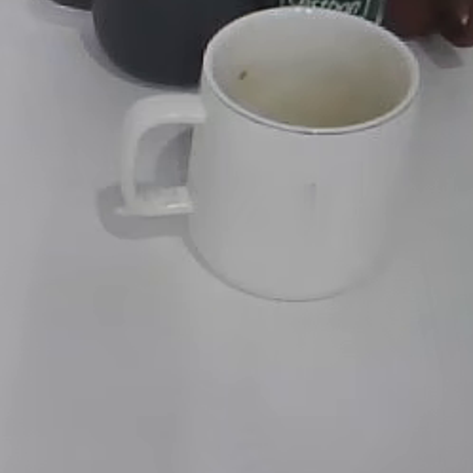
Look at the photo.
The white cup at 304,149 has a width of 10.5 centimeters.
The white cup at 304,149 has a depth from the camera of 33.0 centimeters.
